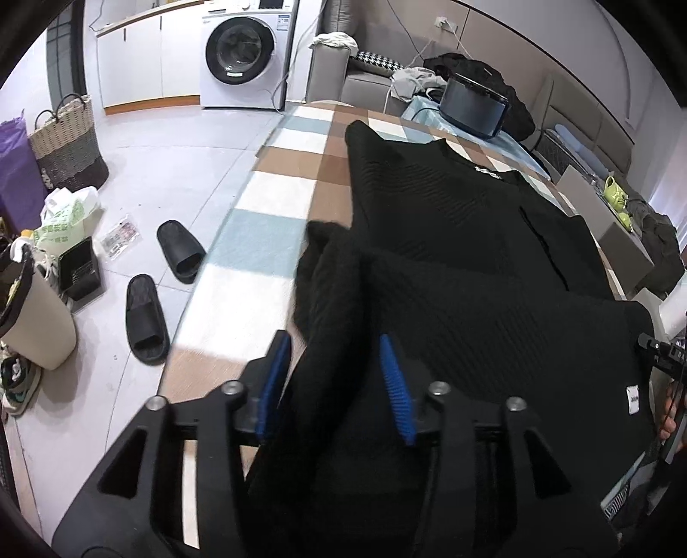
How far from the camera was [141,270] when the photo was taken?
0.769 meters

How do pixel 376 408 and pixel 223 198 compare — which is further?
pixel 223 198

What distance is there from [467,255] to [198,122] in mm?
2061

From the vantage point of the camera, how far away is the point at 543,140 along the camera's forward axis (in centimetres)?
178.9

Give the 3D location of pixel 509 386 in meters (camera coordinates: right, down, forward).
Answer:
(0.135, 0.089, 0.156)

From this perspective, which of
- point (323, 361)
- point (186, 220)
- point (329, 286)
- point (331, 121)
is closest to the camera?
point (323, 361)

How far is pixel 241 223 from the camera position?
0.243 m

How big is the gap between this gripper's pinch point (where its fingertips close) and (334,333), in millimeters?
9

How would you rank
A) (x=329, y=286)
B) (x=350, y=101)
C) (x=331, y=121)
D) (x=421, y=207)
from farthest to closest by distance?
(x=350, y=101) → (x=331, y=121) → (x=421, y=207) → (x=329, y=286)

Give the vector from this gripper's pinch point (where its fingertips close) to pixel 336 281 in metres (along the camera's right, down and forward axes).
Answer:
(0.002, -0.028, 0.034)

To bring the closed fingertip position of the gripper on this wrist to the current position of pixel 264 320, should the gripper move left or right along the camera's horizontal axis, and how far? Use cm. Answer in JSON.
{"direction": "left", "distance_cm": 5.0}

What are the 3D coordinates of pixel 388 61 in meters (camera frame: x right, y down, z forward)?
(0.396, -1.509, 1.442)

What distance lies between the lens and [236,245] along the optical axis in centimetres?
22.6

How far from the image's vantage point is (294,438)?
0.346 ft

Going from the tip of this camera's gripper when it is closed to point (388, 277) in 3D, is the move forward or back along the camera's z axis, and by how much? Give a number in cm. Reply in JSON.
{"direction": "forward", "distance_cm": 6.1}

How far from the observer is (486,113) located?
853mm

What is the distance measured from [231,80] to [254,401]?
7.140 feet

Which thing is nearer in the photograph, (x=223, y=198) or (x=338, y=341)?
(x=338, y=341)

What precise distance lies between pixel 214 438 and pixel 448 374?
0.155m

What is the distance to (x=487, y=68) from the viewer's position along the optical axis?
4.583 ft

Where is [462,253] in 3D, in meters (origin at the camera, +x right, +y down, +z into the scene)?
(0.135, -0.017, 0.254)

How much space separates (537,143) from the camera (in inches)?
73.67

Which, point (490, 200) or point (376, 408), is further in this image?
point (490, 200)

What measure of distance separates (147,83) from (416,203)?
287.7cm

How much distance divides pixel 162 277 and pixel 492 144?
1.447m

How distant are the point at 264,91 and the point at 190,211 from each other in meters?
1.302

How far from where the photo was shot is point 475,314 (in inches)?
7.35
